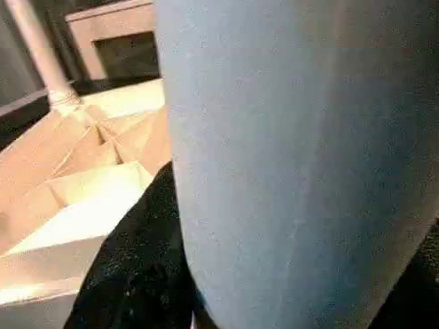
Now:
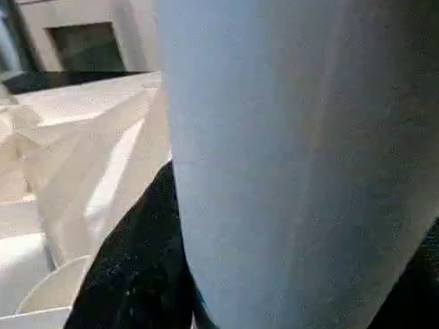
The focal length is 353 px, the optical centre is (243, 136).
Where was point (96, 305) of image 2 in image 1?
on the gripper
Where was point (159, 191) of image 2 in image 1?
on the gripper
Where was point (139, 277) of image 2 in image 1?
on the gripper
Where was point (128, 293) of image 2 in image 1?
on the gripper
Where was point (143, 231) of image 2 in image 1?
on the gripper
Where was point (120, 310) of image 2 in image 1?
on the gripper
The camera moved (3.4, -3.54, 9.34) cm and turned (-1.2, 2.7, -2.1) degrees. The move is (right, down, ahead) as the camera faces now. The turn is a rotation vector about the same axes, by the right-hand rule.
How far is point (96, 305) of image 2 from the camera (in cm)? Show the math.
In image 1: it moves with the camera, so can't triangulate
Depth: about 6.3 cm
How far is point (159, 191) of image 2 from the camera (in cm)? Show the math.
In image 1: it moves with the camera, so can't triangulate
Depth: about 8.5 cm
